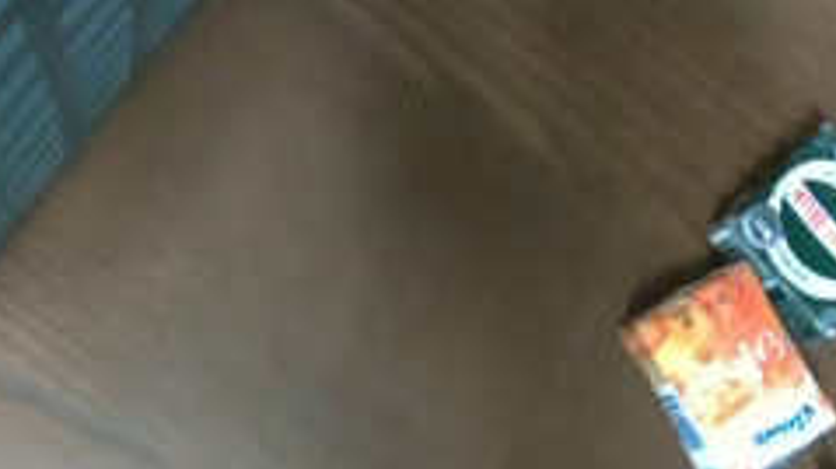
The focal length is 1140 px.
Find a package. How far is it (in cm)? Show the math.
Pixel: (715, 351)
Opposite edges: (681, 291), (779, 465)
Size in the image = √((779 - 681)² + (465 - 291)²) = 200 px
Physical size ≈ 7.6 cm
Distance from the camera = focal length × physical size / size in the image = 1140 × 7.6 / 200 = 43.3 cm
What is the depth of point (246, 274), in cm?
43.8
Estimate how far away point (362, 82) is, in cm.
45.4
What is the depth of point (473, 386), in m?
0.446
